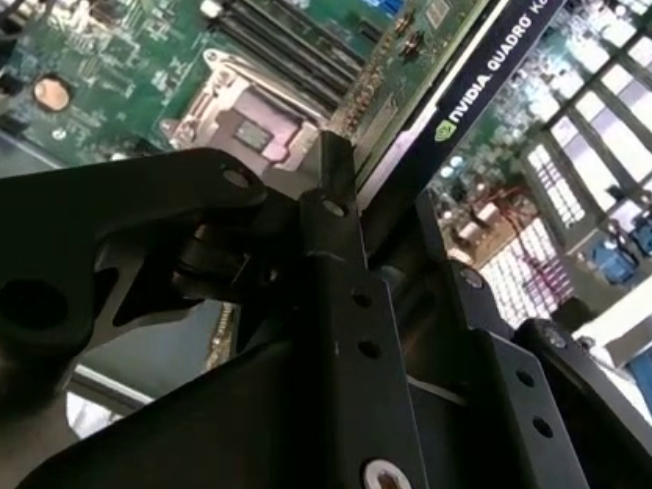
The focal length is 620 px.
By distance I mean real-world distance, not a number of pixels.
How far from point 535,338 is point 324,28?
0.905 feet

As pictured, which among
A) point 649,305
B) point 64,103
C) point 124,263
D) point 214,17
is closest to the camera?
point 124,263

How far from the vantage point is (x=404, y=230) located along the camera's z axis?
134 mm

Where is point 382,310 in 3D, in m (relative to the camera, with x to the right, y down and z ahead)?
(0.008, 0.010, 0.092)

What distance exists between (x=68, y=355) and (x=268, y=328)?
0.132 ft

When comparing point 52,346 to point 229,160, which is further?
point 229,160

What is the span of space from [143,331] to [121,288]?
0.268 metres

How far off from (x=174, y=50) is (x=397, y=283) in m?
0.279

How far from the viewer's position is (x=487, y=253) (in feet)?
1.301

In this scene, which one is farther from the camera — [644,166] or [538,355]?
[644,166]

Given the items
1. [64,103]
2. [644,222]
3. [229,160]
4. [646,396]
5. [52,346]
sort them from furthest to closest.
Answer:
[646,396], [64,103], [644,222], [229,160], [52,346]

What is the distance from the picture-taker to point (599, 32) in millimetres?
342

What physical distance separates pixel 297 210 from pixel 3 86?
1.086ft

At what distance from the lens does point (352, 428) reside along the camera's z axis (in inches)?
2.73

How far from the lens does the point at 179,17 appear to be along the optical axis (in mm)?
347

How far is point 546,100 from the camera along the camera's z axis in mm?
368

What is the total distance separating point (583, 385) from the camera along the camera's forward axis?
0.340 ft

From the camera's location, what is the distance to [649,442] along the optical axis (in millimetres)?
93

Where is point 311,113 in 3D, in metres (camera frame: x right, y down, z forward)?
(-0.008, -0.081, 0.375)

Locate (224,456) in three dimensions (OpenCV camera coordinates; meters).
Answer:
(-0.011, 0.023, 0.068)

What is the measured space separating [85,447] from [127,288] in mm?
38

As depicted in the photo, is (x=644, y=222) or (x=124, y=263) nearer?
(x=124, y=263)

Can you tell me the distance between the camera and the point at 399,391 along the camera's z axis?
0.255 feet
